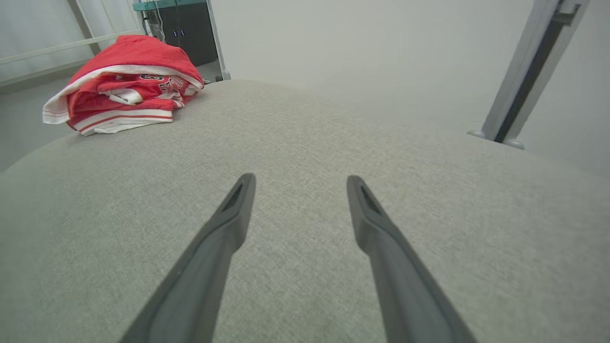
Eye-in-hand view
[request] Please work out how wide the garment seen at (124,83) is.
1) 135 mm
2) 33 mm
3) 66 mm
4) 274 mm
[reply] 1)
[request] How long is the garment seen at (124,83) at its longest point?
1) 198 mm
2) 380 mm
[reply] 1)
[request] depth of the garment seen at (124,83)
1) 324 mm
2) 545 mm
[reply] 1)
